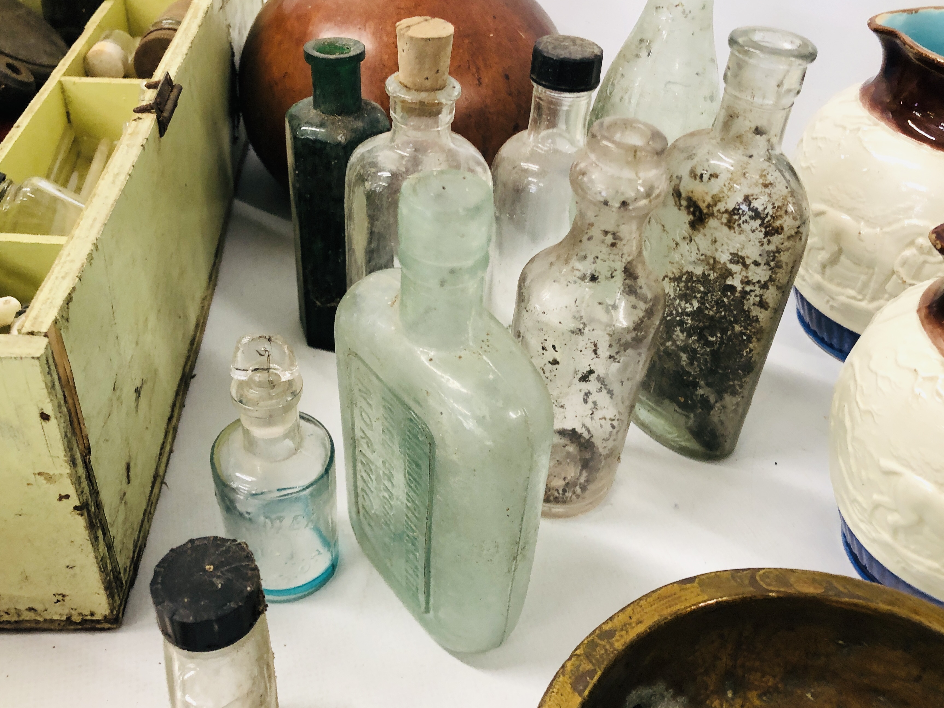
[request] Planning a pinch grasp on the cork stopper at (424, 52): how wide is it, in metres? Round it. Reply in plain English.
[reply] Width-wise, the cork stopper at (424, 52) comes in at 0.02 m.
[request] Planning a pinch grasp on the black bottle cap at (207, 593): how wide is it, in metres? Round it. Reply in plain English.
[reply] Width-wise, the black bottle cap at (207, 593) comes in at 0.03 m.
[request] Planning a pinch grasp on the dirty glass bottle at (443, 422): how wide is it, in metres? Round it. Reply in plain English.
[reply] Width-wise, the dirty glass bottle at (443, 422) comes in at 0.07 m.
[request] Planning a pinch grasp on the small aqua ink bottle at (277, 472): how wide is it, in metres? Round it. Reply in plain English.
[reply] Width-wise, the small aqua ink bottle at (277, 472) comes in at 0.04 m.
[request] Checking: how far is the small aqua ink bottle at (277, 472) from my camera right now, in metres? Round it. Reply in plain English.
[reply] The z-distance from the camera to the small aqua ink bottle at (277, 472) is 0.45 m.
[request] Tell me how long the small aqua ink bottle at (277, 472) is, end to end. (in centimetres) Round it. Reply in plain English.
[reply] Lengthwise, the small aqua ink bottle at (277, 472) comes in at around 9 cm.
